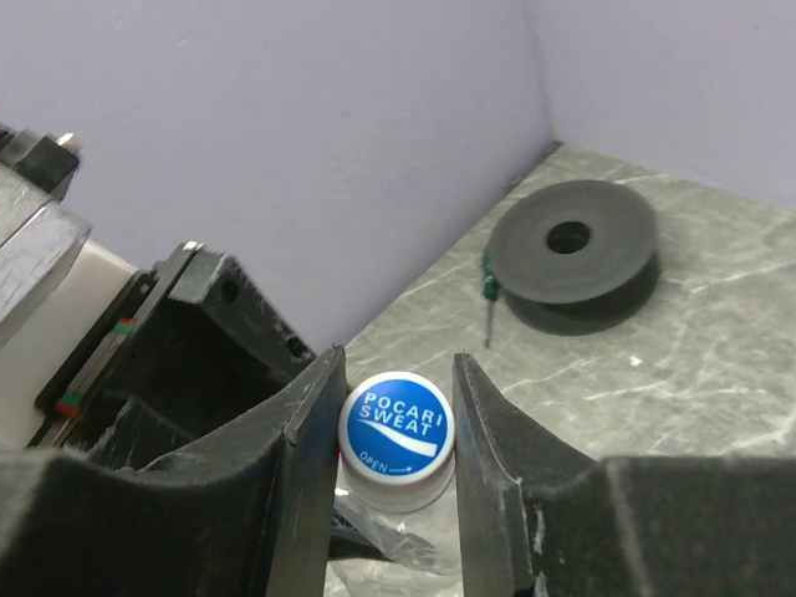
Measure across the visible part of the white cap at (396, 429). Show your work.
Actual size ≈ 3.4 cm
Endpoints: (396, 372), (396, 513)
Size in the image = 513 − 372 = 141 px
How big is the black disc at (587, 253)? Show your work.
Actual size ≈ 18.2 cm
Endpoints: (500, 283), (655, 231)
Size in the image = √((655 − 500)² + (283 − 231)²) = 163 px
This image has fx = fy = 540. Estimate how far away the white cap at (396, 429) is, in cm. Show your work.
Distance = focal length × actual size ÷ size in the image = 540 × 3.4 ÷ 141 = 13.0 cm
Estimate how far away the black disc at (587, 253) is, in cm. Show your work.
Distance = focal length × actual size ÷ size in the image = 540 × 18.2 ÷ 163 = 60.3 cm
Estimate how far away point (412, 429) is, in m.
0.130
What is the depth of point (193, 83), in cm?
53.1
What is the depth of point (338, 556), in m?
0.199
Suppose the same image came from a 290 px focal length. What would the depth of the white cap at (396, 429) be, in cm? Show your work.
Distance = focal length × actual size ÷ size in the image = 290 × 3.4 ÷ 141 = 7.0 cm
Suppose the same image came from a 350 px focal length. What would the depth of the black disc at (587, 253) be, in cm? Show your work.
Distance = focal length × actual size ÷ size in the image = 350 × 18.2 ÷ 163 = 39.1 cm
